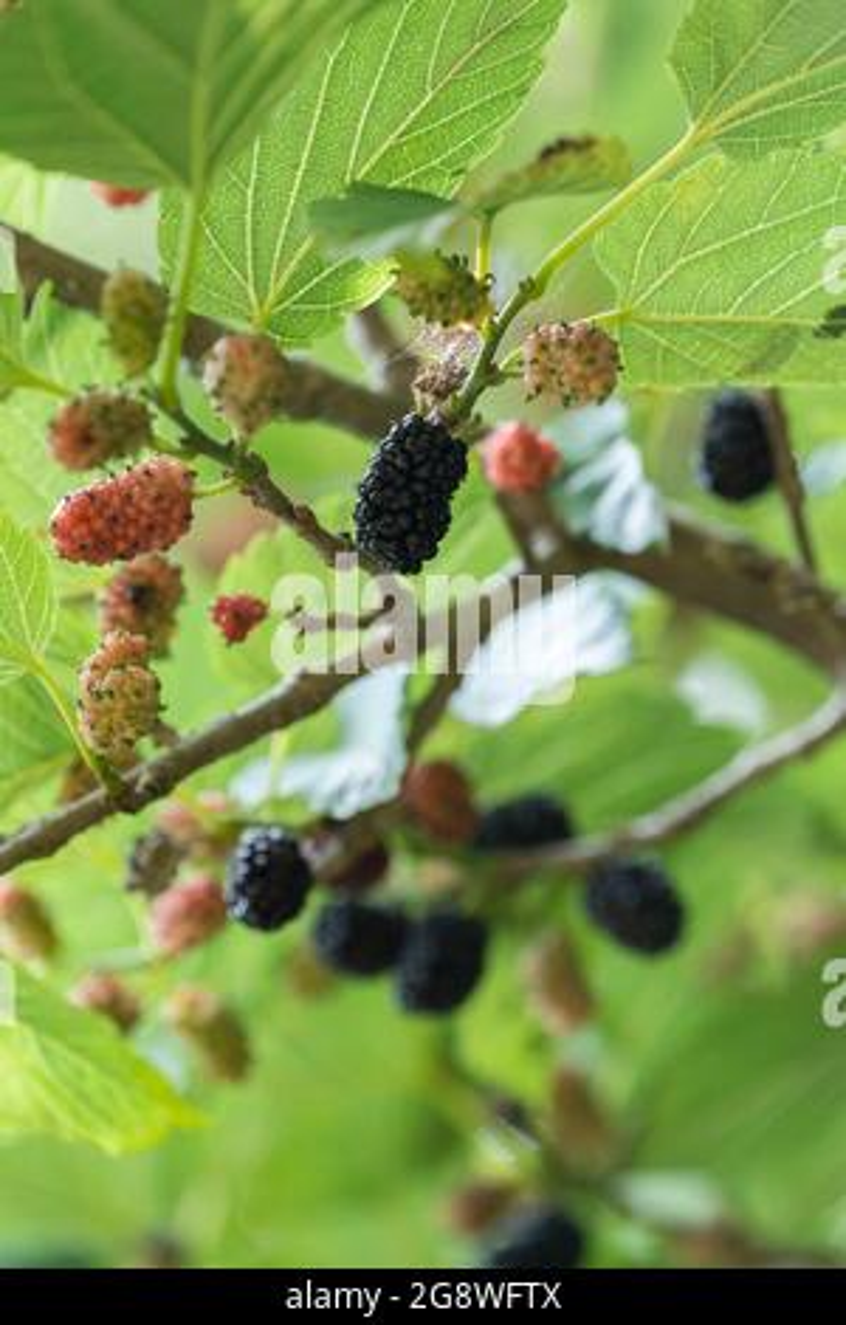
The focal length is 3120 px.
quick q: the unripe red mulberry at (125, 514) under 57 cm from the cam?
yes

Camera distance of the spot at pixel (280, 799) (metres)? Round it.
0.54

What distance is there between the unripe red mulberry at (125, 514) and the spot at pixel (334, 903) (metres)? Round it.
0.16

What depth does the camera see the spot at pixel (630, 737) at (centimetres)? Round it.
63

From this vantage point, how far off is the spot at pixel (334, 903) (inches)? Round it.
23

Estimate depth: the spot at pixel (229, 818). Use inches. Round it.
21

